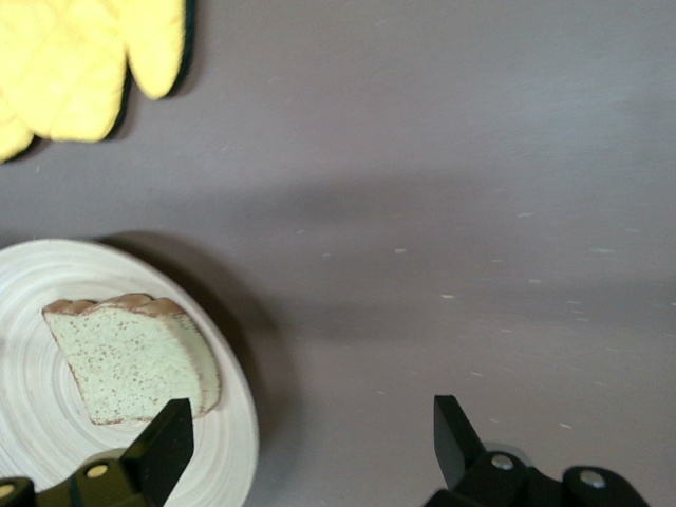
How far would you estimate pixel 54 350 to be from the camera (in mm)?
372

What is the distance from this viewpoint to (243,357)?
0.346m

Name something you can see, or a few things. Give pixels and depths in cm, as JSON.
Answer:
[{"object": "plate", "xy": [227, 445], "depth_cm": 33.5}]

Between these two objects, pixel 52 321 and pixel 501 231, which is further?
pixel 52 321

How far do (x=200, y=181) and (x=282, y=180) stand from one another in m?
0.070

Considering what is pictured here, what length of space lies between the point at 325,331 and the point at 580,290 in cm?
17.9

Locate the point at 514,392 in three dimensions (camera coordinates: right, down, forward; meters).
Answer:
(0.124, 0.098, 0.289)

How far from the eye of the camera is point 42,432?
15.83 inches

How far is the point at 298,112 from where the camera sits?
28.7cm

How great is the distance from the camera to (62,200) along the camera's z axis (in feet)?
1.186

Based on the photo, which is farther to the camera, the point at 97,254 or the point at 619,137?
the point at 97,254

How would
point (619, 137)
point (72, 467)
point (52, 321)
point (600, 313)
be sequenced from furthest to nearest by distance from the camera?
point (72, 467) > point (52, 321) > point (600, 313) > point (619, 137)

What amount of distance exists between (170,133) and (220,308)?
0.146 m

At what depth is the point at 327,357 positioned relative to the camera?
0.323 meters

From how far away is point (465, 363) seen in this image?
0.294 m

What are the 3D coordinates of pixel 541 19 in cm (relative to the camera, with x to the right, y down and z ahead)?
(11.8, -13.8, 23.7)

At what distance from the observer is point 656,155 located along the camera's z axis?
0.237 meters

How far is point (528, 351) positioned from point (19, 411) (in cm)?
47.0
